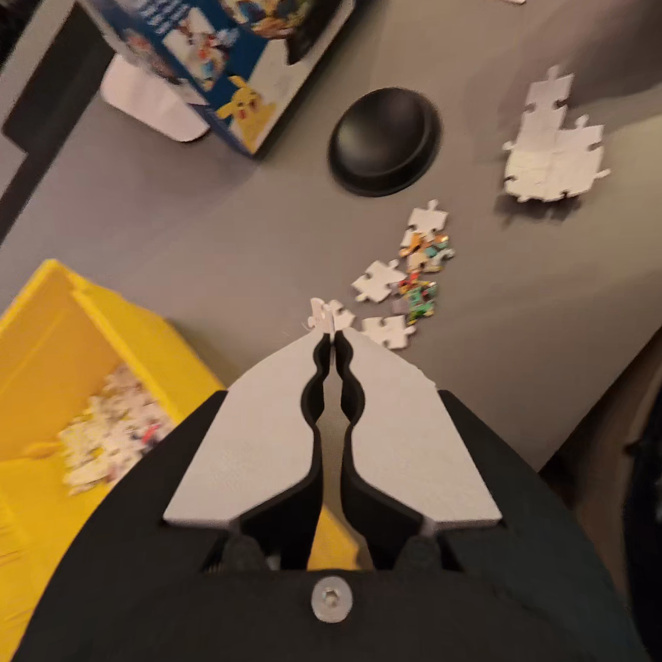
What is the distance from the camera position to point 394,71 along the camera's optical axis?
1.007ft

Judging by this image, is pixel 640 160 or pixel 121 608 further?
pixel 640 160

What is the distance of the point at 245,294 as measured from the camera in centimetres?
30.8

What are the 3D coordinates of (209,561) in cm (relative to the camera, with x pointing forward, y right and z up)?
(5.5, -2.0, -3.9)

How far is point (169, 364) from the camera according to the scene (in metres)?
0.240

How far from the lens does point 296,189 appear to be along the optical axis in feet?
1.029

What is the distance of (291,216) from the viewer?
1.017 feet

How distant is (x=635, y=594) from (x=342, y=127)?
0.374 meters

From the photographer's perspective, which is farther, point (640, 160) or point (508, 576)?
point (640, 160)

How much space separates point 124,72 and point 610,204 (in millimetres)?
485

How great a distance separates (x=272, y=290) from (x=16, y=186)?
1.234ft

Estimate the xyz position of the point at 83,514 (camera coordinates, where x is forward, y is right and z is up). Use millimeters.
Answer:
(307, -230, -173)

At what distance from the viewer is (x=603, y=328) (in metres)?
0.221

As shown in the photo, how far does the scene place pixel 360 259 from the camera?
282mm

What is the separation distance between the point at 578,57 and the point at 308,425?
1.102 ft

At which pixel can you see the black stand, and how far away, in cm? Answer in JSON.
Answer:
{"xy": [385, 142], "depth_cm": 28.2}

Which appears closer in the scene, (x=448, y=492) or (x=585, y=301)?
(x=448, y=492)

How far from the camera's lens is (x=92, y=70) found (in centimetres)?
42.8

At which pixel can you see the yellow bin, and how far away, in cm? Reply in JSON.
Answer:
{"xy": [14, 394], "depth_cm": 27.6}
